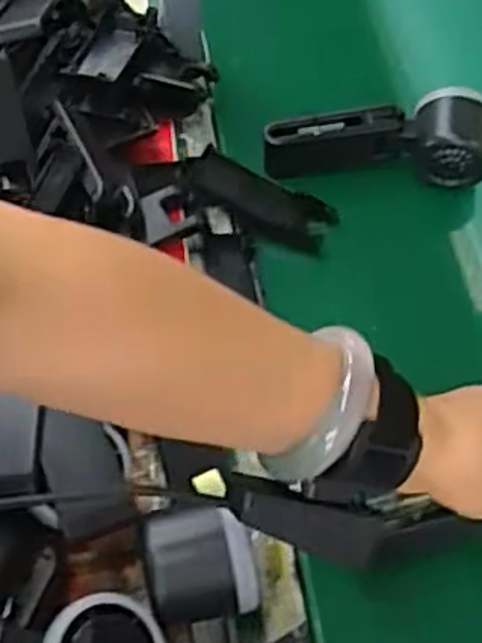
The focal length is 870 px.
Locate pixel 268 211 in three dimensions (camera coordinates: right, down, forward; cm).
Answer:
(1.9, -8.0, 62.5)

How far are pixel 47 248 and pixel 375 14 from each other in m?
0.654

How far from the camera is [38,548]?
457 mm

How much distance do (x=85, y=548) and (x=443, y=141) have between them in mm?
357

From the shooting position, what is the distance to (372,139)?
24.60 inches

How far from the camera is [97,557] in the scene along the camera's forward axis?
0.508 metres

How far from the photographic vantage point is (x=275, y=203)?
628 millimetres

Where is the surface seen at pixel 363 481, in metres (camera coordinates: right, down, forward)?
(0.053, 0.069, 0.401)

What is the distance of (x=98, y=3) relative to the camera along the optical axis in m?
0.628

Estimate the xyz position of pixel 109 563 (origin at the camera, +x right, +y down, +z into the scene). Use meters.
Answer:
(-0.075, 0.134, 0.509)

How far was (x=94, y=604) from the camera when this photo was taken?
430mm

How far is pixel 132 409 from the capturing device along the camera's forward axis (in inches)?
13.37

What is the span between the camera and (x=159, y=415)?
13.55 inches

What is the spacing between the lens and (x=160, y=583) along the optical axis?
17.87 inches
